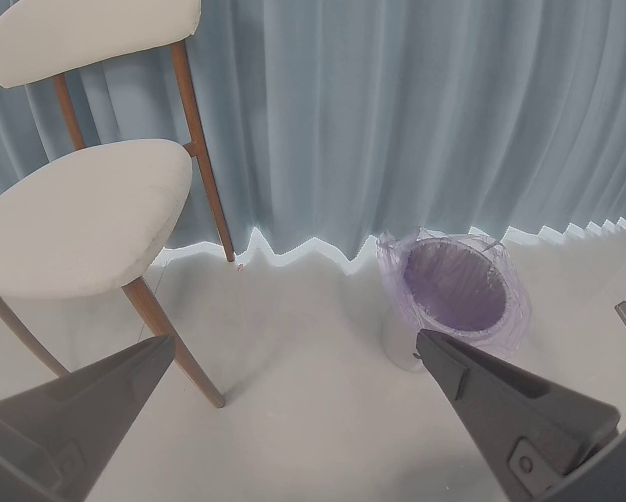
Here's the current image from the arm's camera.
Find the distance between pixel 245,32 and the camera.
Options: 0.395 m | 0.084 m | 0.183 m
0.395 m
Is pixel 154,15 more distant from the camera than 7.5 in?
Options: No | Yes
Yes
